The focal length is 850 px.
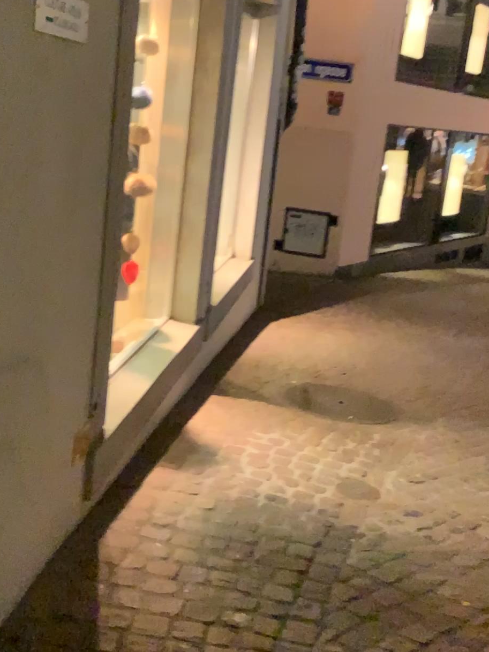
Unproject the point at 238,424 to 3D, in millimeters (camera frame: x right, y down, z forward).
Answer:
(-30, 479, 4181)

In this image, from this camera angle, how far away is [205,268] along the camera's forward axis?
15.2 ft

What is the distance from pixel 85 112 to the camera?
232 cm

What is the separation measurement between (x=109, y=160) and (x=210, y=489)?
4.61ft

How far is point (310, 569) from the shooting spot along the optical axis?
2.85 metres

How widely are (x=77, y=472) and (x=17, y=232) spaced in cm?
110

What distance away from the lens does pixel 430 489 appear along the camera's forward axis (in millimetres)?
3632

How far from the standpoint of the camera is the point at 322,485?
11.8 feet

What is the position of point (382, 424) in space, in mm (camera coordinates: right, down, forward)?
(728, 520, 4492)

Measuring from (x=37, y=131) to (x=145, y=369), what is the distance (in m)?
1.97

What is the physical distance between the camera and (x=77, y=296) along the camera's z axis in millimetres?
2515

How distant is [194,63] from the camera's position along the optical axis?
4.27m

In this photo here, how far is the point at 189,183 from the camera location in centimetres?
447

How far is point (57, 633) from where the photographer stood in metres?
2.32

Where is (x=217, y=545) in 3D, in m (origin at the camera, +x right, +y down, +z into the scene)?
(-0.09, 0.74, 2.93)
